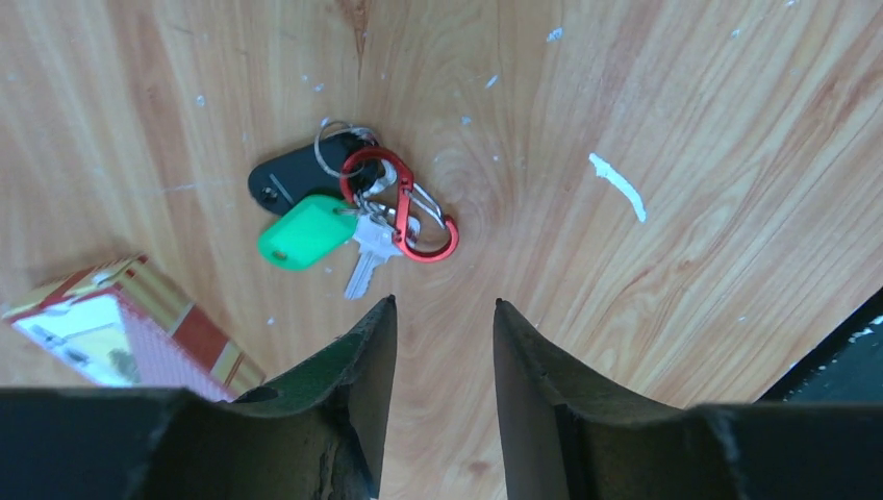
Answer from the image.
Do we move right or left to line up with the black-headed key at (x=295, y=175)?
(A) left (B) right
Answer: A
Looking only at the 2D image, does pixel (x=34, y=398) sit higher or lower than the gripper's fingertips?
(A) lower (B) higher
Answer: A
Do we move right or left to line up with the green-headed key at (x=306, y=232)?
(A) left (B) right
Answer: A
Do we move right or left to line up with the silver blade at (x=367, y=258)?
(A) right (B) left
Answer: B
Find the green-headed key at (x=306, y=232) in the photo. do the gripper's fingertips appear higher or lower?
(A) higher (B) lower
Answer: B
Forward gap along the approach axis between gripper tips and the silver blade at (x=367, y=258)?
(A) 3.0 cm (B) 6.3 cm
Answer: A
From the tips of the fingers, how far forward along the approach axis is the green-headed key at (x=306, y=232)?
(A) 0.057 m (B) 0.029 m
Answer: B
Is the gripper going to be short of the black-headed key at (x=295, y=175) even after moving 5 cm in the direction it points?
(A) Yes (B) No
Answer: B
